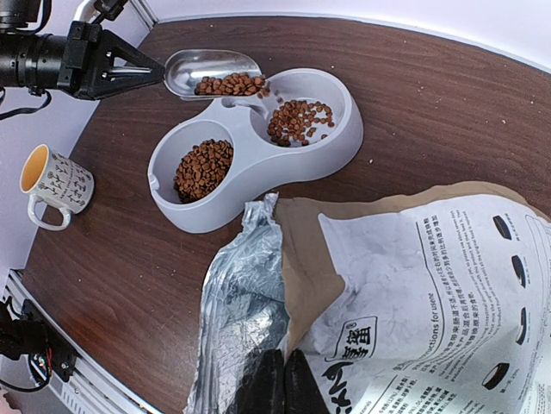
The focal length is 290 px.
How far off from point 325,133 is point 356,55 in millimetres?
170

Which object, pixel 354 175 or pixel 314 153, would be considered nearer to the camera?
pixel 314 153

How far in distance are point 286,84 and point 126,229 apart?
12.69 inches

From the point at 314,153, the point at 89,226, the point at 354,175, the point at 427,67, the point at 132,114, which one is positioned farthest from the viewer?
the point at 132,114

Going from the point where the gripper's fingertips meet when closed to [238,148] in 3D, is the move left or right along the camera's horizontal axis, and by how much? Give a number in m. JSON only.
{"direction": "left", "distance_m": 0.051}

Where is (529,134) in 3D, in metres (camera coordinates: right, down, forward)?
(0.371, -0.105, 0.315)

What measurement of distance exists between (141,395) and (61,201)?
1.083 ft

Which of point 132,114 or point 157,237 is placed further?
point 132,114

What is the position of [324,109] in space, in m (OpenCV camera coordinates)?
(0.061, -0.132, 0.386)

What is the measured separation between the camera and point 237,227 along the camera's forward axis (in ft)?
1.22

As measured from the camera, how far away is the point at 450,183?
324mm

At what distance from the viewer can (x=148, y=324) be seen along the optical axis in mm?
352

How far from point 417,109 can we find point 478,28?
237 millimetres

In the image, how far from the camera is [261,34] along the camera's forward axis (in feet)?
1.61

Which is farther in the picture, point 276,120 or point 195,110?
point 195,110

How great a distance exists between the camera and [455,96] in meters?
0.36

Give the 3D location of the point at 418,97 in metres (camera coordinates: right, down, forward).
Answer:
(0.203, -0.156, 0.374)

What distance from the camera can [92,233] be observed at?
16.78 inches

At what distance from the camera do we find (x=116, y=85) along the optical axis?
238mm

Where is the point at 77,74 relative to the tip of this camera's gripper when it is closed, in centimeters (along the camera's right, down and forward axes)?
(-18.6, -17.3, 11.1)

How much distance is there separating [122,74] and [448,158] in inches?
15.54

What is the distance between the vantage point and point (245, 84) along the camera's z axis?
0.31 m

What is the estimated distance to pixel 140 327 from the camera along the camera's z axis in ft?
1.16

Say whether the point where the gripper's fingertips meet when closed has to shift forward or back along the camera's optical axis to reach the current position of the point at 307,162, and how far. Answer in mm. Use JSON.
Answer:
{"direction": "forward", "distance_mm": 248}

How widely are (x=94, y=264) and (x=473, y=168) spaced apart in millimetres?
580

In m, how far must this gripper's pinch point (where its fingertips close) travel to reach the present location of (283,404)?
0.03

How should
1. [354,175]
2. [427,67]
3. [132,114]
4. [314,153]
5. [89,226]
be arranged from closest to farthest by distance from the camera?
[314,153] → [354,175] → [427,67] → [89,226] → [132,114]
